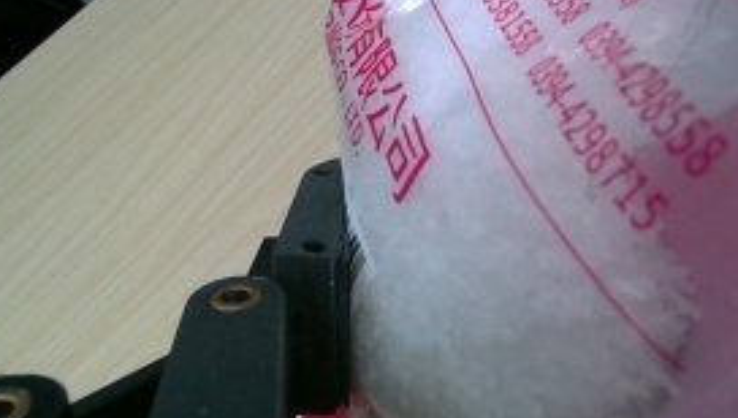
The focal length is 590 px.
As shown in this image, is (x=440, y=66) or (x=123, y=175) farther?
(x=123, y=175)

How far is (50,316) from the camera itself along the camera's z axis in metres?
0.253

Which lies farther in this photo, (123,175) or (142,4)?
(142,4)

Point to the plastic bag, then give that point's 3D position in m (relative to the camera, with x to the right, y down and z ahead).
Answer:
(592, 196), at (0.024, -0.001, 0.062)

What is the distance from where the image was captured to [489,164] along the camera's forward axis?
0.071 metres

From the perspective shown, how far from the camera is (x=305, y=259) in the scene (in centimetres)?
8.4

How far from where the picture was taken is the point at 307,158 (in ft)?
0.772

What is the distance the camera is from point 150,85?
0.333 metres

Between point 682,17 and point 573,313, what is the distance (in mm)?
33

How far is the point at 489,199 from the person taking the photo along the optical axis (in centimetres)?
7.0

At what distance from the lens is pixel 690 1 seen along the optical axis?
0.194ft

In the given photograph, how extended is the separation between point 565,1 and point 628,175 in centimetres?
2.5

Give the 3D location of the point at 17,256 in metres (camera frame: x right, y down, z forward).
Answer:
(-0.167, 0.023, 0.292)

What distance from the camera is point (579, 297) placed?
61mm

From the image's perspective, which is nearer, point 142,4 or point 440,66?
point 440,66

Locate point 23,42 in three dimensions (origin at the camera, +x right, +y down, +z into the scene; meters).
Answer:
(-0.838, -0.406, 1.484)

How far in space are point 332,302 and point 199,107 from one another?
0.233 meters

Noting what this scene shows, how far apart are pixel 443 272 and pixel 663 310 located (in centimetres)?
2.7
